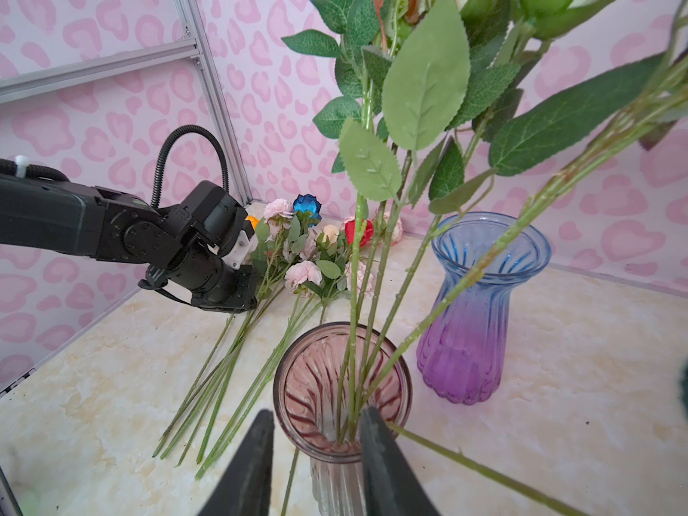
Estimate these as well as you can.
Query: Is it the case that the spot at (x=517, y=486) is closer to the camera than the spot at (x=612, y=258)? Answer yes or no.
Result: Yes
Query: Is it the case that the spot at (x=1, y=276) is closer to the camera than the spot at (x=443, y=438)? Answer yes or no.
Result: No
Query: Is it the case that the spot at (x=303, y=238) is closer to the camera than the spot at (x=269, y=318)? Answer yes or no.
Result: No
